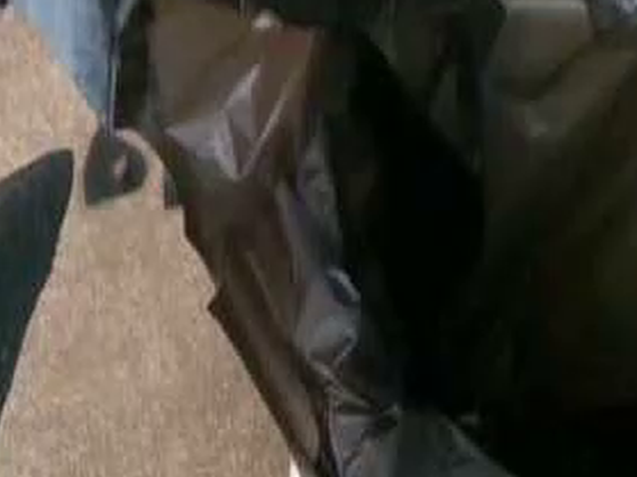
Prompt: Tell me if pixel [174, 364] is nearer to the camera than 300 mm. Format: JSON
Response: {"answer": false}

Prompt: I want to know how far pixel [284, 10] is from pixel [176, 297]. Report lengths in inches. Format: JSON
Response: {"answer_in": 12.2}

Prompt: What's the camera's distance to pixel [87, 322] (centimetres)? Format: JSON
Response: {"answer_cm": 47.5}

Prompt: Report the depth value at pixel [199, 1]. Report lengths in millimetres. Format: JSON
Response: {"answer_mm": 224}

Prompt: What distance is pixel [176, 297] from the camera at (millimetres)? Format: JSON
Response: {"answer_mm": 491}

